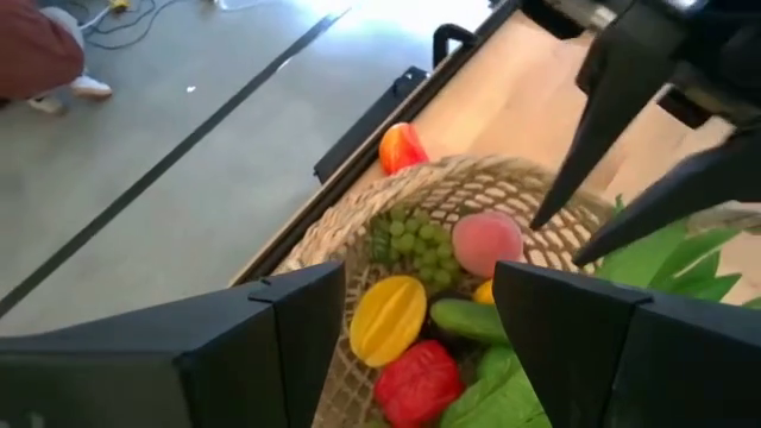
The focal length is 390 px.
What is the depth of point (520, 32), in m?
0.68
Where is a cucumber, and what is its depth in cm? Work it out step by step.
Position in the image: (469, 320)
Endpoints: (467, 338), (473, 303)
Apparent size = √((473 − 467)² + (338 − 303)²) = 36 px
Actual size ≈ 3.3 cm
Depth = focal length × actual size / apparent size = 390 × 3.3 / 36 = 35.8 cm
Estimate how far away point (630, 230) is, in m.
0.18
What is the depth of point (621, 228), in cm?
17.9
